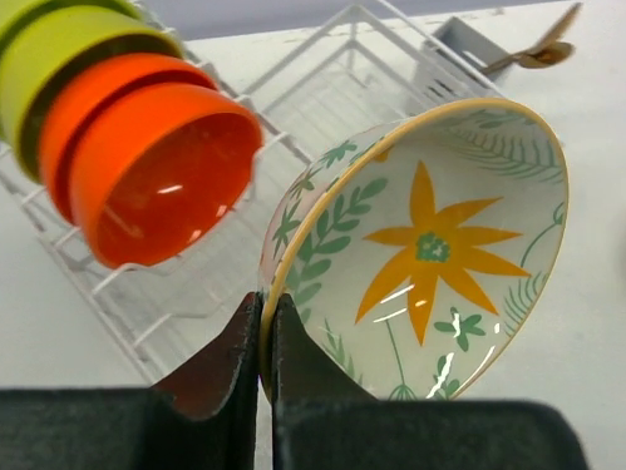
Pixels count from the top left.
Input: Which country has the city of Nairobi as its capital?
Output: Kenya
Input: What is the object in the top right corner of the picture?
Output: It is a utensil that looks like a spoon, sticking out of a gray holder.
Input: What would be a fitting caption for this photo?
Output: A gripper holds a flower-patterned bowl above a dish rack with green and orange bowls.
Input: Need depth of the point near x=537, y=53 from the camera. Measure in meters. Reply in plain English.
Output: Approximately 0.451 m.
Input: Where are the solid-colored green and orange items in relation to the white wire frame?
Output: The green and orange bowls are standing in the white wire rack.
